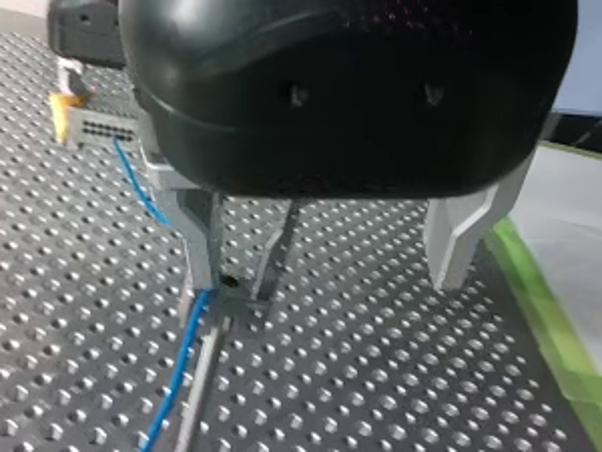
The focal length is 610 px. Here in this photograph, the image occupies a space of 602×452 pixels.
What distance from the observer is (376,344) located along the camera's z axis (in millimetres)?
396

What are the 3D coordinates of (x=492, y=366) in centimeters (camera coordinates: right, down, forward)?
(12.8, 9.4, 41.2)

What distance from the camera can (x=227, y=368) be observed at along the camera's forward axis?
34.3 cm

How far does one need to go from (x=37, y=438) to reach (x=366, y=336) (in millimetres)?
207

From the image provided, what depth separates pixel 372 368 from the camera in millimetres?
376

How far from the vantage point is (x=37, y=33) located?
649 mm

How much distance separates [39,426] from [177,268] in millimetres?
143

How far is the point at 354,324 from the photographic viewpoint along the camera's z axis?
406 millimetres

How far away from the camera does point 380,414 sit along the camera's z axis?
0.349 m

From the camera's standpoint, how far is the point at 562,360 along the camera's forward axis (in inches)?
17.31

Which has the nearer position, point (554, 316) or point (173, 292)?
point (173, 292)

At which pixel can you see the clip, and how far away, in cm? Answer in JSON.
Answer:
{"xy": [237, 292], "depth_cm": 21.1}

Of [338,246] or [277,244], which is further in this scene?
[338,246]

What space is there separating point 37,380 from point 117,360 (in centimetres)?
4.1

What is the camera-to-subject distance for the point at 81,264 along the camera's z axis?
37.8 cm

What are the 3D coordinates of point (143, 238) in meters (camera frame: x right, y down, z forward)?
(-0.109, 0.008, 0.417)

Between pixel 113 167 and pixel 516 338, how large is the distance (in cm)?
33.2
